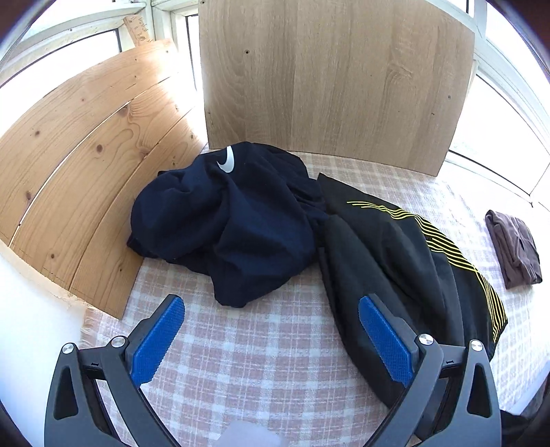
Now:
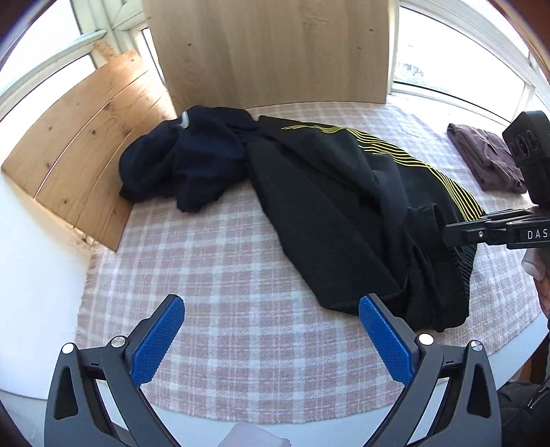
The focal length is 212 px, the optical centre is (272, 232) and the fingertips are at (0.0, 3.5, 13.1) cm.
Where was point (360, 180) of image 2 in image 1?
[428, 294]
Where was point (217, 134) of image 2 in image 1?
[280, 202]
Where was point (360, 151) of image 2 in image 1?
[428, 250]
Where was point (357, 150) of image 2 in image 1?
[426, 249]
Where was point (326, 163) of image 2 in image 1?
[395, 265]
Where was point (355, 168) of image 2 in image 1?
[426, 279]
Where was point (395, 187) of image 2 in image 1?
[454, 300]
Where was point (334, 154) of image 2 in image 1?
[408, 257]
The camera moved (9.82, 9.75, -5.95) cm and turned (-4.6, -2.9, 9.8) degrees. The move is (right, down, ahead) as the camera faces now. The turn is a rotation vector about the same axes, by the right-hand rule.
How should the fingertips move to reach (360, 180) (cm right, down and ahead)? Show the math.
Match in image 1: (428, 294)
Lens distortion: too large to triangulate
Estimated depth ≈ 25.8 cm
Right of the camera ≈ 11.6 cm
Down from the camera ≈ -6.9 cm
Offset = (right, down, depth) − fingertips = (11.6, -6.9, 25.8) − (0.0, 3.5, 13.1) = (11.6, -10.4, 12.7) cm
Would closing now pinch that exact spot? no
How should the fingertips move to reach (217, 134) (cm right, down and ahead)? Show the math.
Match in image 1: (280, 202)
Lens distortion: too large to triangulate
Estimated depth ≈ 29.9 cm
Right of the camera ≈ -8.6 cm
Down from the camera ≈ -15.4 cm
Offset = (right, down, depth) − fingertips = (-8.6, -15.4, 29.9) − (0.0, 3.5, 13.1) = (-8.6, -18.9, 16.8) cm
Would closing now pinch that exact spot? no
